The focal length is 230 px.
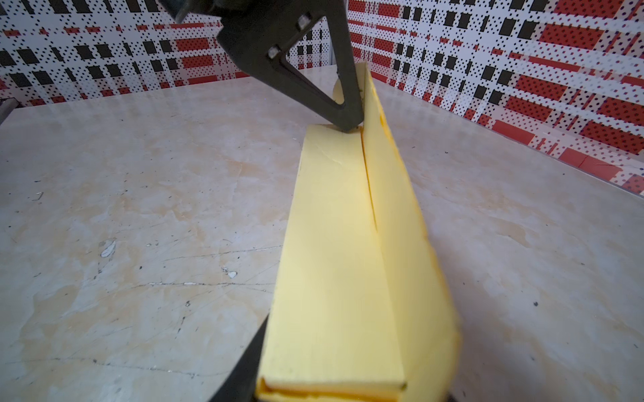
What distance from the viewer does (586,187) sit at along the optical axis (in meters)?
0.29

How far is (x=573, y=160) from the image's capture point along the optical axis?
14.53 inches

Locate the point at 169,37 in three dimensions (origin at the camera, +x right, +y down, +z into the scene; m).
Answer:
(-0.346, -0.327, 0.497)

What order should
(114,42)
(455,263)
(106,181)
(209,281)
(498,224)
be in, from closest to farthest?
(209,281), (455,263), (498,224), (106,181), (114,42)

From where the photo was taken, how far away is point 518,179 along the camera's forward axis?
0.983ft

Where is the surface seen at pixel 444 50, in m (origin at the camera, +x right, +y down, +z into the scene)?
(0.251, -0.290, 0.479)

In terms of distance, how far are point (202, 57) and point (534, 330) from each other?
2.360 feet

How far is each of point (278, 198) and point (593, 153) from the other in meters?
0.48

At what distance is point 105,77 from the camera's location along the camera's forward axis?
478 millimetres

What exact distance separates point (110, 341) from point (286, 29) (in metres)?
0.22

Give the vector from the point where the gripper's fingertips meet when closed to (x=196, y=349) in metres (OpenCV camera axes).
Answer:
(-0.087, 0.047, 0.058)

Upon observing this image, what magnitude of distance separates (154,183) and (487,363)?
0.36 m

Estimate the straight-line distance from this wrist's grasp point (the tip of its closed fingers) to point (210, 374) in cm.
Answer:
10.3

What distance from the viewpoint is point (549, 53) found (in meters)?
0.35

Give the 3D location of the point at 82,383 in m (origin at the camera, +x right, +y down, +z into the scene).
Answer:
(-0.149, 0.107, 0.138)

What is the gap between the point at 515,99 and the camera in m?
0.41

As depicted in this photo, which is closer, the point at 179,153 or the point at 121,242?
the point at 121,242

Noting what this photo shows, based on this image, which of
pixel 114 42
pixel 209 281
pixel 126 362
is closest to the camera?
pixel 126 362

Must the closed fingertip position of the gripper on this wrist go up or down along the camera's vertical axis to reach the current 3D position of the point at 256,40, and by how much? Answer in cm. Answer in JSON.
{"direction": "up", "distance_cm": 12.5}

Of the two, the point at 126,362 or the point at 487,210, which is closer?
the point at 126,362

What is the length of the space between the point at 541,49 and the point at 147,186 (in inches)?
23.63

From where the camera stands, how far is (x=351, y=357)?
6.2 centimetres

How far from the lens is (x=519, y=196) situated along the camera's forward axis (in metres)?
0.28

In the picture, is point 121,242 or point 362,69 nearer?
point 362,69

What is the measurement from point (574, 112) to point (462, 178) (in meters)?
0.24

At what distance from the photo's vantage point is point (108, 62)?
1.538ft

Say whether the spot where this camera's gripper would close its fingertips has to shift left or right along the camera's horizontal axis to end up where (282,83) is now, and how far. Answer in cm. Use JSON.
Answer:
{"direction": "left", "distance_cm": 2.5}
